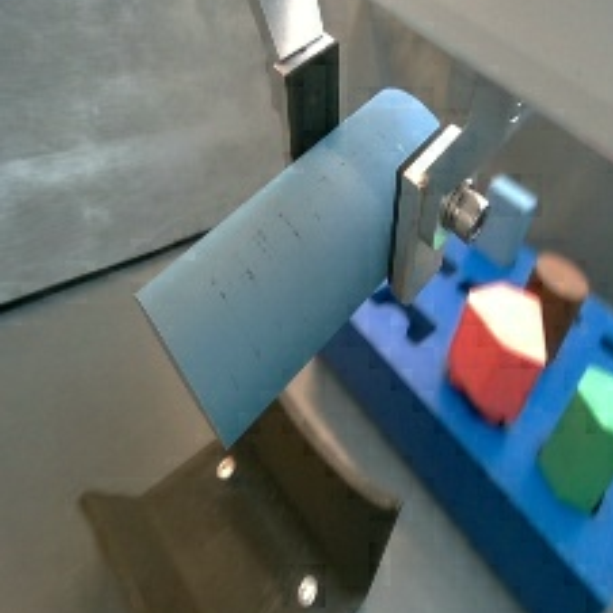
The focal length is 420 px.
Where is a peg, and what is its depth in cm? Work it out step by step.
Position in the image: (283, 288)
Edges: (180, 373), (433, 119)
Size in the image = √((433 - 180)² + (373 - 119)²) = 359 px
Real size ≈ 10.3 cm
Depth = focal length × real size / size in the image = 420 × 10.3 / 359 = 12.1 cm
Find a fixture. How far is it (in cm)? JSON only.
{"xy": [218, 546], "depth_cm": 24.0}
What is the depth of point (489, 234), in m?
0.404
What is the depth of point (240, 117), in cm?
46.3
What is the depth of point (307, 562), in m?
0.245
